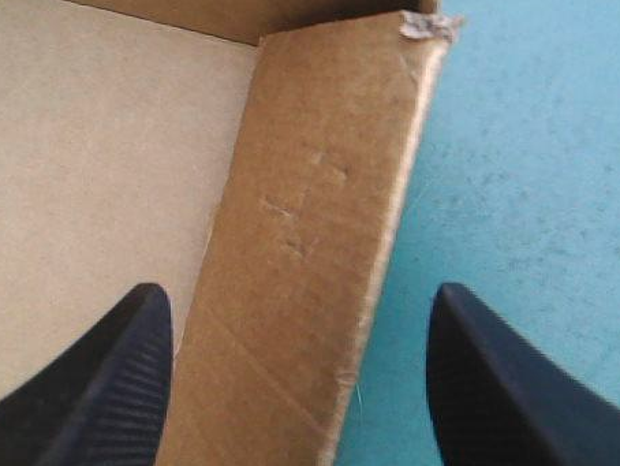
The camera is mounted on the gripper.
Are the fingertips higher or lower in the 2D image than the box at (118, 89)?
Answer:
lower
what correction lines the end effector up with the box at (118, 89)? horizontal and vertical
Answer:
6.8 cm left, 0.4 cm up
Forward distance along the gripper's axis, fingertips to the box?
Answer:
15.0 cm
